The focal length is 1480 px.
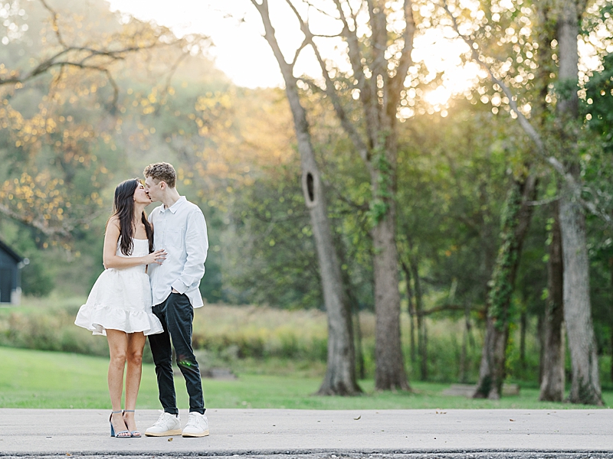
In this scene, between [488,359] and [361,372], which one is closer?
[488,359]

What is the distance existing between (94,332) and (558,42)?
22.1m

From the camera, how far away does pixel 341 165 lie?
4966cm

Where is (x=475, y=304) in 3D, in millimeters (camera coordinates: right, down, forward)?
(6382, 2822, 55840)

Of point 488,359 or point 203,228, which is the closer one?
point 203,228

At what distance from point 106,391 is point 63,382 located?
9.34 meters

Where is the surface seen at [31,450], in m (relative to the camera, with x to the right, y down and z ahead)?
(-1.87, 1.50, 10.02)

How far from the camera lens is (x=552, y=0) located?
29.4 metres

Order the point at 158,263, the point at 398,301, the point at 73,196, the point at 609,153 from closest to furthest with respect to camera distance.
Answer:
1. the point at 158,263
2. the point at 609,153
3. the point at 398,301
4. the point at 73,196

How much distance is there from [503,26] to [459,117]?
1566cm

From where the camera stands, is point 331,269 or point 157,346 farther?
point 331,269

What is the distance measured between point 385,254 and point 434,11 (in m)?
6.58

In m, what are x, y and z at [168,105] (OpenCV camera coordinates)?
(-6.23, -5.61, 66.57)

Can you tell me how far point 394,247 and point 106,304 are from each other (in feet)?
80.5

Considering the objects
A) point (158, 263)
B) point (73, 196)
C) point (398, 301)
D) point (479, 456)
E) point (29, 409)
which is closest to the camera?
point (479, 456)

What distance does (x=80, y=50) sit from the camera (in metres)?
36.4

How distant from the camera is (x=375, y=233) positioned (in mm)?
36187

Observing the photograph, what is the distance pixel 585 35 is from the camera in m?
29.8

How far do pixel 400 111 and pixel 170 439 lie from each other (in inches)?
1168

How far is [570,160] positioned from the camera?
30.5 metres

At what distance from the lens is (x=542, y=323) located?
60401mm

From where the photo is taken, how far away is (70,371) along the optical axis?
50.0 meters

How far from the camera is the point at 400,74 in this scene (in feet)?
119
